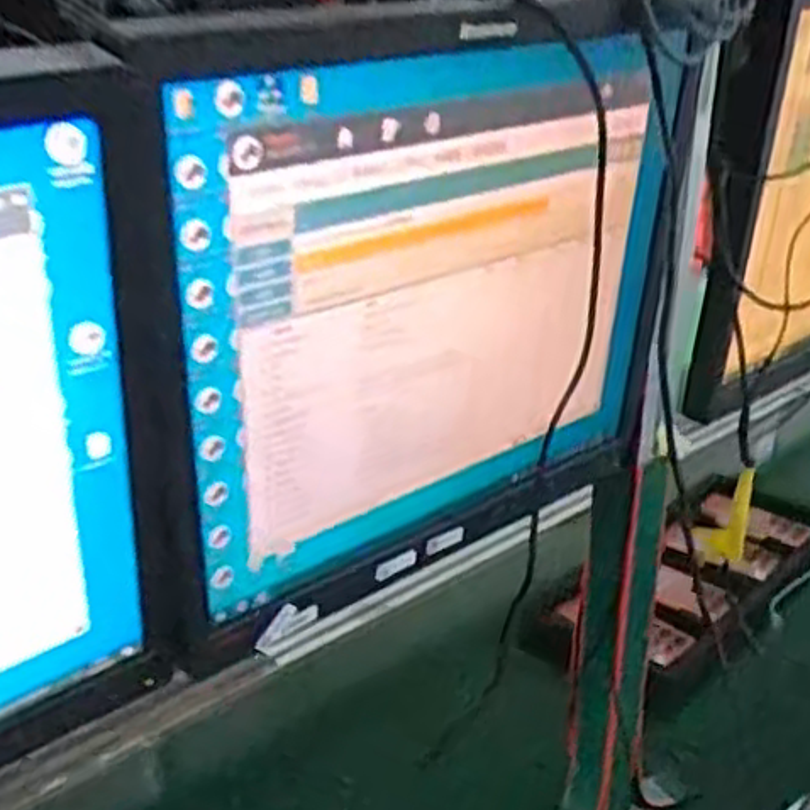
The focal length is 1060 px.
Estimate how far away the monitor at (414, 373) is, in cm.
56.7
